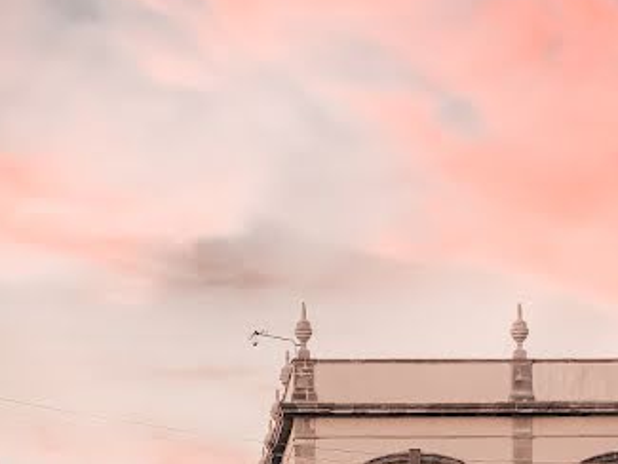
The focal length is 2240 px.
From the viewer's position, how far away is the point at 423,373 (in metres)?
51.5

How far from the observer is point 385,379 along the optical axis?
169 feet

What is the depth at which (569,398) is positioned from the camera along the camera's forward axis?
5106cm

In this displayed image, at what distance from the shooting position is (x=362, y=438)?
2008 inches

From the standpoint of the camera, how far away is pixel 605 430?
167 feet

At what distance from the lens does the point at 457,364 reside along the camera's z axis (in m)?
51.4

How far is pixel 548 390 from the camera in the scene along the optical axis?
51.2 metres

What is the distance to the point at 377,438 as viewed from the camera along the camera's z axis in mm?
51095
